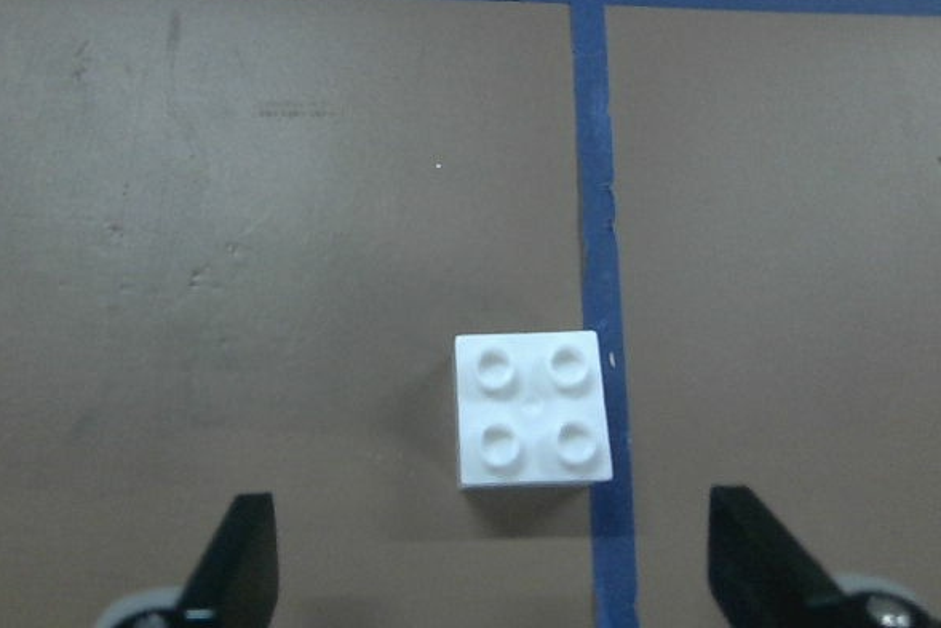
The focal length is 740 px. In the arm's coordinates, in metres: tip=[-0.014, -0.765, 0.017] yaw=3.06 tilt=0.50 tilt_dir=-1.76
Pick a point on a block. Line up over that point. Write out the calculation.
Block: pixel (534, 409)
Going straight down, the gripper lands at: (483, 516)
Error right in the picture: about 0.009 m
Error up in the picture: about 0.021 m
Picture right, in the arm's axes = (cos(yaw), sin(yaw)) = (cos(3.06), sin(3.06)) = (-0.997, 0.082)
Picture up, in the arm's axes = (-sin(yaw), cos(yaw)) = (-0.082, -0.997)
Move = error right * picture right + error up * picture up = 0.009 * (-0.997, 0.082) + 0.021 * (-0.082, -0.997) = (-0.011, -0.020) m
New position = tip + move = (-0.014, -0.765) + (-0.011, -0.020) = (-0.025, -0.785) m
Distance to move = sqrt((-0.011)^2 + (-0.020)^2) = 0.023 m
Already lined up (within 0.02 m)? 0.023 >= 0.02, so no
